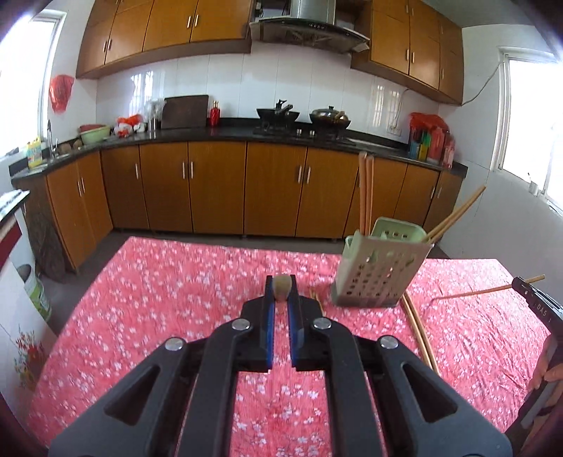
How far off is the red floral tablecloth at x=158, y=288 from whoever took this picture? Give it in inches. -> 12.7 inches.
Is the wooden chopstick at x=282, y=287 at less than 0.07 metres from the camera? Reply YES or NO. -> NO.
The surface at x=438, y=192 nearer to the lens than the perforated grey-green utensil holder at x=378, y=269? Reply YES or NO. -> NO.
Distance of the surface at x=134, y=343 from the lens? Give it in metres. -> 0.222 metres.
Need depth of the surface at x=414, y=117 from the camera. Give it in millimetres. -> 1625 millimetres.
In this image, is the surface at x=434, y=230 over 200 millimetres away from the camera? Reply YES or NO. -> YES.
